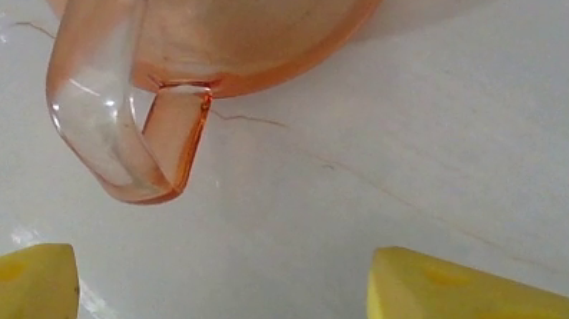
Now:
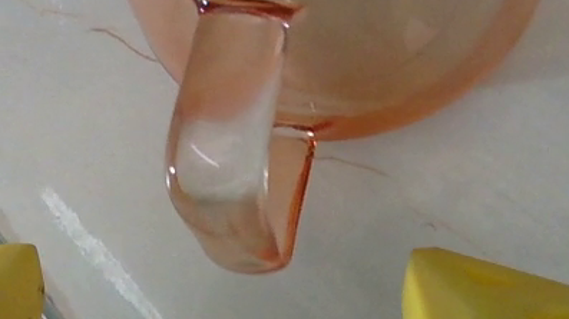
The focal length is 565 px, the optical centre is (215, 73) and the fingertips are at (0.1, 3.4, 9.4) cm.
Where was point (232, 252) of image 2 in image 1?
[119, 176]
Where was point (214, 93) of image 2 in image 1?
[84, 34]
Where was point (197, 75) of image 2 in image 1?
[70, 20]
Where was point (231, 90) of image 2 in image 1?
[98, 29]
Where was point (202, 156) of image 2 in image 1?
[80, 87]
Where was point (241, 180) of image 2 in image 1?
[112, 105]
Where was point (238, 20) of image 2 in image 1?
out of view
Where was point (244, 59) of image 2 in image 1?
[109, 1]
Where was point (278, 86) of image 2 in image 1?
[140, 24]
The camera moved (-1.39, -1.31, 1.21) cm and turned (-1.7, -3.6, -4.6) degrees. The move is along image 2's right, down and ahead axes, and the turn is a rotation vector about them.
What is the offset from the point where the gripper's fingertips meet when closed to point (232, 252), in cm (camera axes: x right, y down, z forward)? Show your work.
Match in image 1: (119, 176)
Lens distortion: small
Without the rotation = (119, 176) rotated by (1.7, 3.6, 4.6) degrees = (148, 151)
Parallax in y = 151 - 252 = -101 px
Pixels from centre = 151 - 73 = 78 px
Depth = (focal length * move down - pixels from centre * move ahead) / parallax = (565 * (-1.31) - 78 * 1.21) / (-101) = (-740.15 - 94.38) / (-101) = -834.53 / (-101) = 8.3 cm
Right of the camera = (x - centre x) * depth / focal length = (232 - 215) * 8.3 / 565 = 0.2 cm
Down from the camera = (y - centre y) * depth / focal length = (252 - 73) * 8.3 / 565 = 2.6 cm
Offset = (right, down, depth) - fingertips = (0.2, 2.6, 8.3) - (0.1, 3.4, 9.4) = (0.1, -0.8, -1.1) cm
Between the fingers? maybe
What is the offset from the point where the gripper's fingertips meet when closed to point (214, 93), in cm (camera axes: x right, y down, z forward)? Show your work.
Match in image 1: (84, 34)
Lens distortion: small
Without the rotation = (84, 34) rotated by (1.7, 3.6, 4.6) degrees = (125, 9)
Parallax in x = 125 - 214 = -89 px
Pixels from centre = 125 - 215 = -90 px
Depth = (focal length * move right - pixels from centre * move ahead) / parallax = (565 * (-1.39) - (-90) * 1.21) / (-89) = (-785.35 - (-108.9)) / (-89) = -676.45 / (-89) = 7.6 cm
Right of the camera = (x - centre x) * depth / focal length = (214 - 215) * 7.6 / 565 = 0.0 cm
Down from the camera = (y - centre y) * depth / focal length = (93 - 73) * 7.6 / 565 = 0.3 cm
Offset = (right, down, depth) - fingertips = (0.0, 0.3, 7.6) - (0.1, 3.4, 9.4) = (-0.1, -3.1, -1.8) cm
Between the fingers? no
